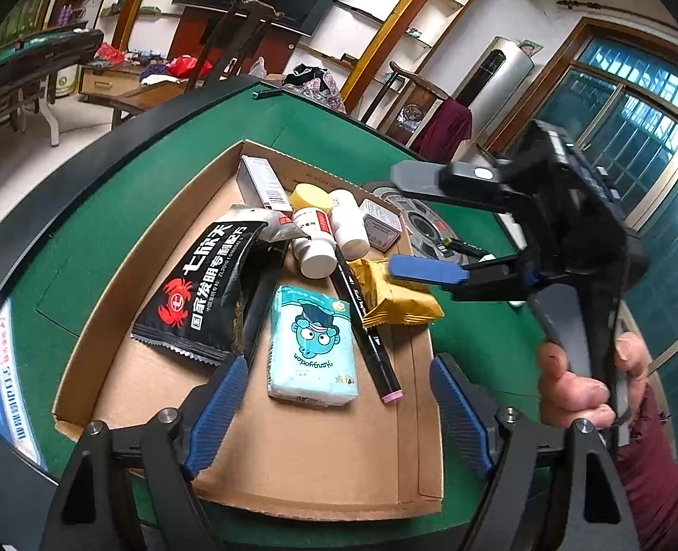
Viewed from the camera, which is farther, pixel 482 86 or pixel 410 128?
pixel 482 86

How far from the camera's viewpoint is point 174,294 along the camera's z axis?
0.460 ft

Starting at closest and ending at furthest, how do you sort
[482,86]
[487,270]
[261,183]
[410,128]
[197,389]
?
[197,389] → [487,270] → [261,183] → [410,128] → [482,86]

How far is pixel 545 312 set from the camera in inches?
4.69

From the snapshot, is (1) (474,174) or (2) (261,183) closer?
(1) (474,174)

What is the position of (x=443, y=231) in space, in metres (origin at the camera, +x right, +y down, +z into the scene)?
(0.179, -0.076, 0.460)

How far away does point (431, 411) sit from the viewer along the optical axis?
16.4 centimetres

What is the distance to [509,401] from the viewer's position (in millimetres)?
265

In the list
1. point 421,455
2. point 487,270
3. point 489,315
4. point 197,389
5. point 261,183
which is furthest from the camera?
point 489,315

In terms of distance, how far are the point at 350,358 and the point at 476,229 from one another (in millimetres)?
541

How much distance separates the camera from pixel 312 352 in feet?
0.54

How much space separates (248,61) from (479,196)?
236.4 cm

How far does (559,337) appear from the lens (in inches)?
4.42

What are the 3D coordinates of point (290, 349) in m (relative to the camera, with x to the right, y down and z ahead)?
(-0.028, 0.043, 0.158)

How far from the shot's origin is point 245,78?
55.4cm

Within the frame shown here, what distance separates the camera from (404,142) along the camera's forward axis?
1.30 m

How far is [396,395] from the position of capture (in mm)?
184

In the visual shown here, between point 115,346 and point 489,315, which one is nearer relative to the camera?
point 115,346

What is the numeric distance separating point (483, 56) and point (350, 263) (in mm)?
2212

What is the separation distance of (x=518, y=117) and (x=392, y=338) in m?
2.31

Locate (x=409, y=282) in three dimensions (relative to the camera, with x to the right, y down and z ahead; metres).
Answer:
(0.054, 0.006, 0.212)

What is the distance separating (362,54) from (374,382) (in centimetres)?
231.8

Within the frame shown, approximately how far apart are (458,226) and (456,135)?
95.5 cm
